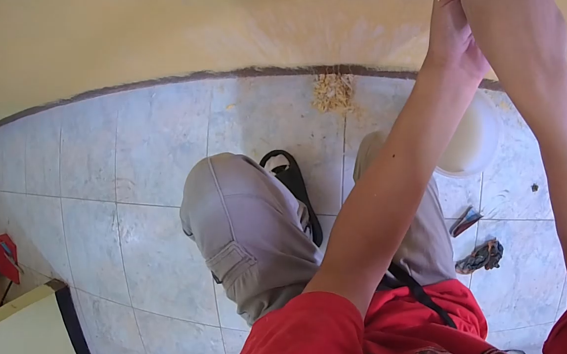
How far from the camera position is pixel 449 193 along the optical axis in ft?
2.459

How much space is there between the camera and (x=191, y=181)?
1.175 feet

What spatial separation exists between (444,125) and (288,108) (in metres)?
0.613

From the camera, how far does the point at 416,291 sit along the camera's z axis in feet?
1.476

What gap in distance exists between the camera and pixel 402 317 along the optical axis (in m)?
0.405

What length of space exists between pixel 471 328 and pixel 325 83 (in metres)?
0.678

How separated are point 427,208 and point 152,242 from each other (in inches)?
35.34

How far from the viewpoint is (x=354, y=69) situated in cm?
73.7

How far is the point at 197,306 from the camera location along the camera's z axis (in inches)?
37.50

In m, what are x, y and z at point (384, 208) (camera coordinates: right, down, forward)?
(0.104, 0.033, 0.300)

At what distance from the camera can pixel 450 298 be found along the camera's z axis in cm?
44.1

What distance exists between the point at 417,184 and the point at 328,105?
548mm

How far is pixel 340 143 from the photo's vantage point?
0.804m

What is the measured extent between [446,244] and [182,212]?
455 millimetres

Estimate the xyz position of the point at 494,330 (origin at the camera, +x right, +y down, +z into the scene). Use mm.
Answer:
(671, 524, 736)

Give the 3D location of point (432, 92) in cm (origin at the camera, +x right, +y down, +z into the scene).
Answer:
(13.5, -8.2, 25.2)

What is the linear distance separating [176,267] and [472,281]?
958 mm

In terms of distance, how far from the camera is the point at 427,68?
0.255 m
